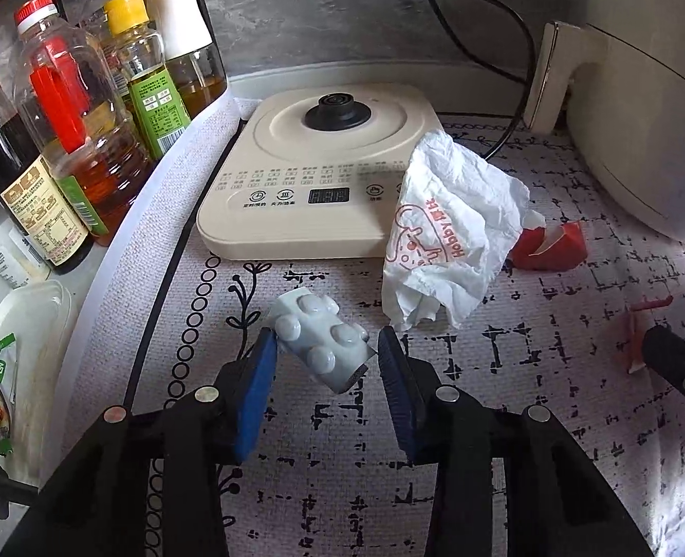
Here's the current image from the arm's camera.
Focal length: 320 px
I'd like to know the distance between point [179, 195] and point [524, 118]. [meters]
0.309 m or so.

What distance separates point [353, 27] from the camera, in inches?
I'd say 9.7 in.

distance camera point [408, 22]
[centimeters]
Point [408, 22] sits about 23.8 cm away.

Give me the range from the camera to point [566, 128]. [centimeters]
The camera is 26.2 cm from point [566, 128].

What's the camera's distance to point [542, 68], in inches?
6.9 in.

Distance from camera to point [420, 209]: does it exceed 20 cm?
No

